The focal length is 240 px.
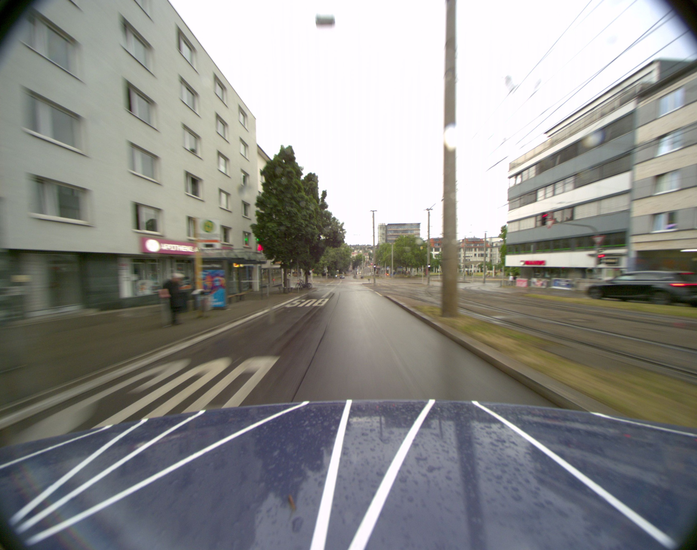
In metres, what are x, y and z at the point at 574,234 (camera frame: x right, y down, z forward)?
(22.38, -4.27, 24.37)

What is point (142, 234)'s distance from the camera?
11727 mm

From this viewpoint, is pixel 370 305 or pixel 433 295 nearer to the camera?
pixel 370 305

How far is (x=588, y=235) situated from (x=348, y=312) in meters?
26.0

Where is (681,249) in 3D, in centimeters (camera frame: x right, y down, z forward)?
(2251, -191, 1664)

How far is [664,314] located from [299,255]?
63.9 ft

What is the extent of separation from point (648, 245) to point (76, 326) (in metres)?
33.3

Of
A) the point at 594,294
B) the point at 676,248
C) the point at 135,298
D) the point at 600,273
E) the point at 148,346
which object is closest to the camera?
the point at 148,346

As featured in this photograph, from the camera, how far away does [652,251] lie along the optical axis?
19218 mm

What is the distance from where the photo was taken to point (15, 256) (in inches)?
301

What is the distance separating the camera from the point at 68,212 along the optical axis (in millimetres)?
9464

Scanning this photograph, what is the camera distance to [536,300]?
14323 mm

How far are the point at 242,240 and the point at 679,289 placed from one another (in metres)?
25.9

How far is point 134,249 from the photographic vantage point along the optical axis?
11.2 metres

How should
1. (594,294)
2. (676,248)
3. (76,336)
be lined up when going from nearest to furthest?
(76,336), (594,294), (676,248)

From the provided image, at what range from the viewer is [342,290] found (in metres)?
27.7

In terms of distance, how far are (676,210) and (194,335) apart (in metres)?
28.9

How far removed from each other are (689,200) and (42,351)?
31608 millimetres

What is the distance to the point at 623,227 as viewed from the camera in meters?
20.1

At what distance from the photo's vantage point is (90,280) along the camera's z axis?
975 cm

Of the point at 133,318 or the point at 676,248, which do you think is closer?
the point at 133,318

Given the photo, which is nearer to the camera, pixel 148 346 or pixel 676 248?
pixel 148 346

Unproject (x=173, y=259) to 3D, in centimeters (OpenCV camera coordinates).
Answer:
(-1037, -105, 1439)
